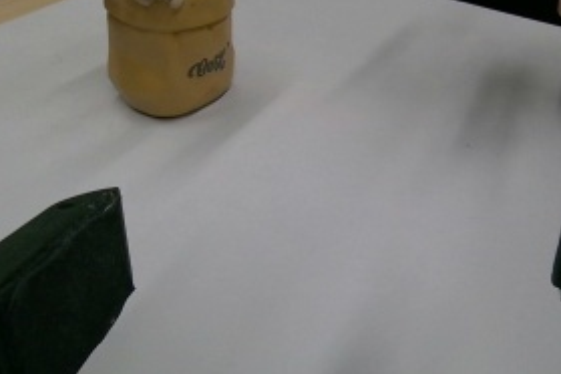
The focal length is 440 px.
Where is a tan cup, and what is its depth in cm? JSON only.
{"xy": [171, 51], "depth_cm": 25.5}
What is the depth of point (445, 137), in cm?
30.7
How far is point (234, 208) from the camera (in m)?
0.237
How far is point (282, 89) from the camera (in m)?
0.330
